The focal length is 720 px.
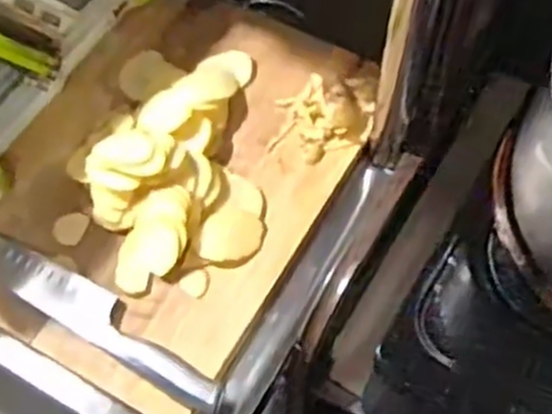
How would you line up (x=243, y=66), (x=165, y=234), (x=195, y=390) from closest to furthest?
1. (x=195, y=390)
2. (x=165, y=234)
3. (x=243, y=66)

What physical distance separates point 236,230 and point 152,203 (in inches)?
3.02

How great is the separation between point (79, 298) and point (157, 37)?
277mm

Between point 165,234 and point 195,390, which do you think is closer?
point 195,390

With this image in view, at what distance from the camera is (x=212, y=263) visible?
62.3cm

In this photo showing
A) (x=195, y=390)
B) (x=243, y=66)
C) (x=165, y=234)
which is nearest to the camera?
(x=195, y=390)

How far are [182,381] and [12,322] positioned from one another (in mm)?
162

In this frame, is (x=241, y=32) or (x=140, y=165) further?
(x=241, y=32)

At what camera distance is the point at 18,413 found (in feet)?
4.345

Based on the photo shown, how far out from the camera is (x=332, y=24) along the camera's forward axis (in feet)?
2.359

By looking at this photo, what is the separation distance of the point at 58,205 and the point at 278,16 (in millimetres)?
288

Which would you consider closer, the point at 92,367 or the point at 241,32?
the point at 92,367

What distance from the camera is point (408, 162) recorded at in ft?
2.095

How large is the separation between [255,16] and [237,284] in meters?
0.285

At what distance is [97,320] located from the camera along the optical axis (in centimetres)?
60.2

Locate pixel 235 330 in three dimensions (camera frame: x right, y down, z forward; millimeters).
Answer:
(-35, 105, 600)

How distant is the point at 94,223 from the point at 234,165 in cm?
13.7

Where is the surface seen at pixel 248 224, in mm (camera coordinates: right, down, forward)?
(-24, 17, 637)

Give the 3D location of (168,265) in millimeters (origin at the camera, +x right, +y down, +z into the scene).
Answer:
(-94, 52, 621)

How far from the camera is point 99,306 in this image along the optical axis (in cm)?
61.2

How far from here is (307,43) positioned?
733mm

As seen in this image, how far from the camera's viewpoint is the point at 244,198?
2.126 feet

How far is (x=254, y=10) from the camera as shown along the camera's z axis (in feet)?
2.446
